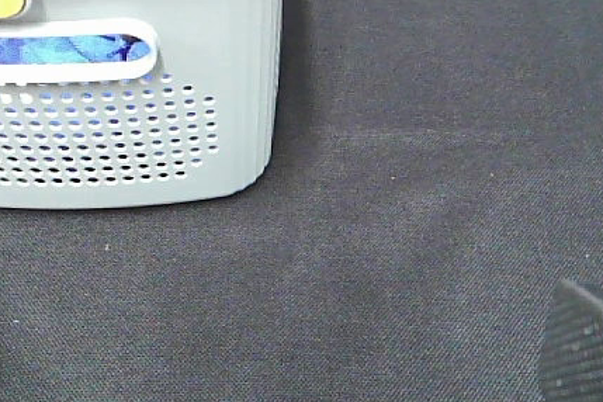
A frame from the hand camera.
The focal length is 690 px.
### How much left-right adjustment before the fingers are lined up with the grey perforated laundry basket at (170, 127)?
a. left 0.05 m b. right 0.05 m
a

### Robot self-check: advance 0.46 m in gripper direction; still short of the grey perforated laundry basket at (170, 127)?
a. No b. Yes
a

